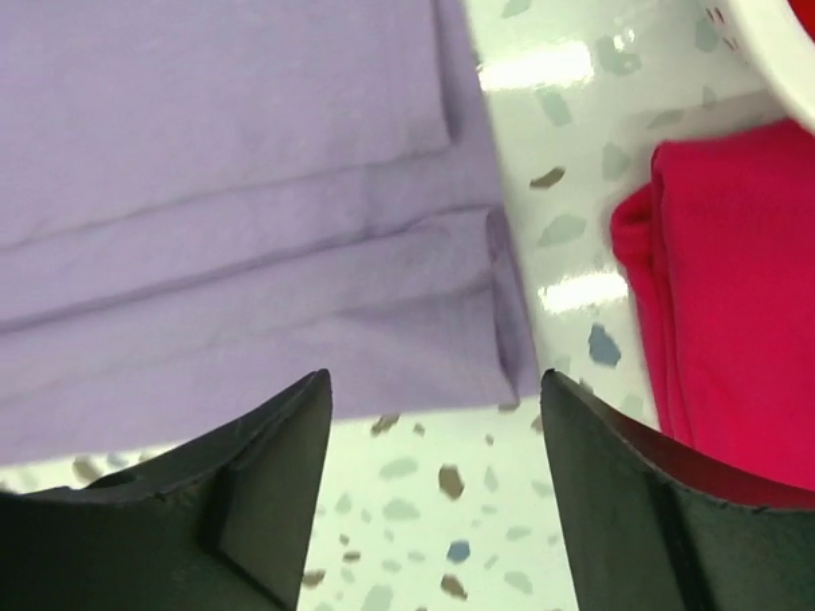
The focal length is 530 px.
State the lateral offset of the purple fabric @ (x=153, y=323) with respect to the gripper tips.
Measured left/right from the fingertips, the purple fabric @ (x=153, y=323) sits 13.7 cm left.
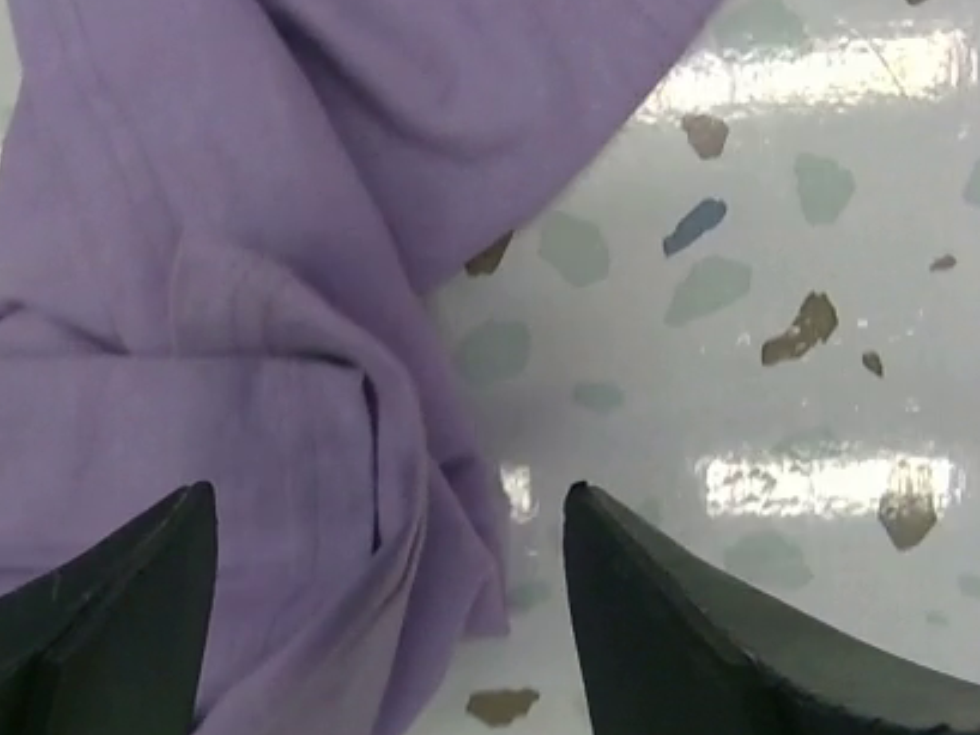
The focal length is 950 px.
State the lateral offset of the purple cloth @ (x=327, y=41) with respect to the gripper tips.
Measured left/right from the fingertips, the purple cloth sits 1.5 cm left.
